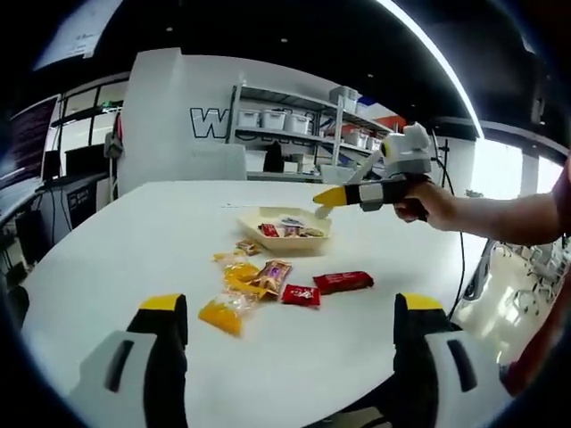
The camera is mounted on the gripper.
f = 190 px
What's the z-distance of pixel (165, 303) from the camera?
8 cm.
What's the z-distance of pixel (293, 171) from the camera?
278 cm.
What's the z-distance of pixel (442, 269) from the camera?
30 cm.
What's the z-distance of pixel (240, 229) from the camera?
42 cm.
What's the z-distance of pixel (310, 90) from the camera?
284 cm.
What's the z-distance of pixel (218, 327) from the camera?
16 cm.
